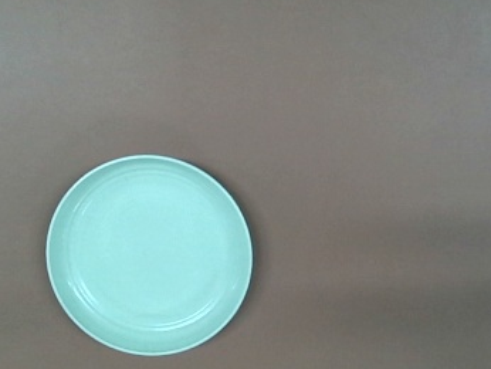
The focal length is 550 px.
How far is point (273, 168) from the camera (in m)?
0.537
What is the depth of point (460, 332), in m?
0.561
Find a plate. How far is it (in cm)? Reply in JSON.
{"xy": [149, 243], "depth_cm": 54.6}
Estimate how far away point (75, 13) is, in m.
0.515
